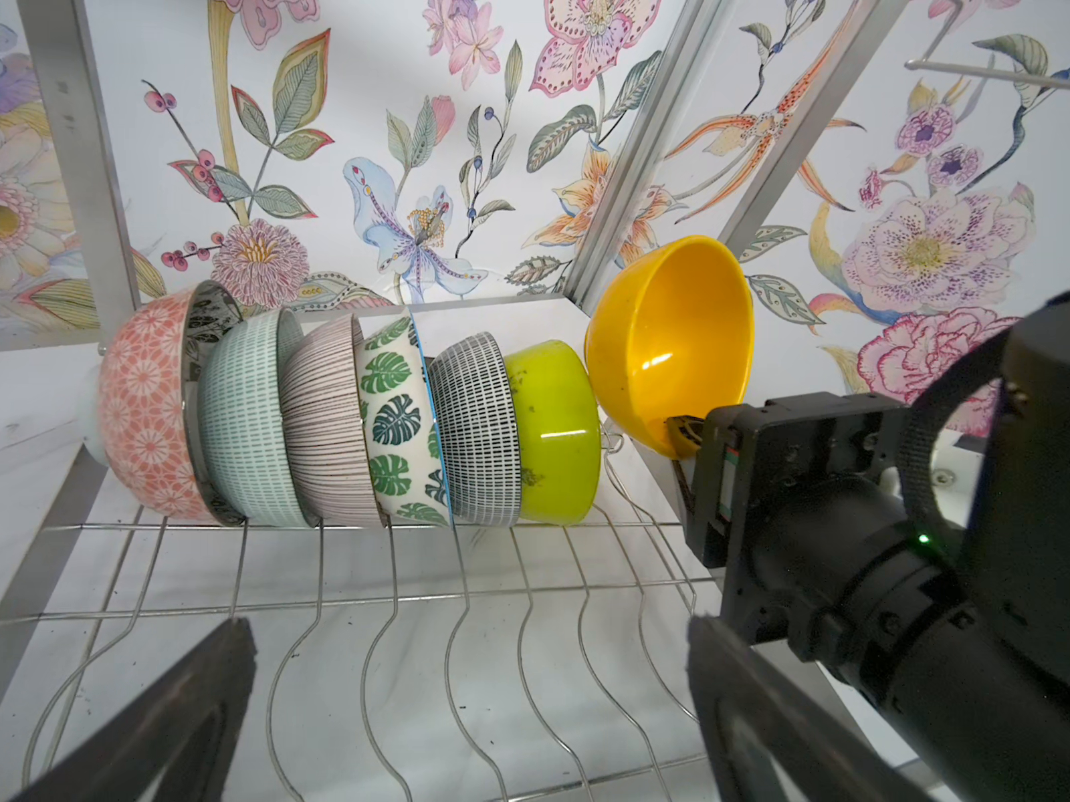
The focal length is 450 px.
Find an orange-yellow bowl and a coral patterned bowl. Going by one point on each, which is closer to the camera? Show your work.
Orange-yellow bowl: pixel (672, 327), depth ≈ 28.2 cm
Coral patterned bowl: pixel (154, 360), depth ≈ 18.2 cm
Compare the depths: 18.2 < 28.2
Closer to the camera: coral patterned bowl
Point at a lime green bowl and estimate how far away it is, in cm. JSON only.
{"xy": [560, 446], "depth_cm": 24.3}
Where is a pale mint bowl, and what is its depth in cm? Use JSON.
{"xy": [239, 408], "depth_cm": 19.5}
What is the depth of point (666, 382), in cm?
28.3
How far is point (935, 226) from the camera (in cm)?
41.9
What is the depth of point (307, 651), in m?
0.240
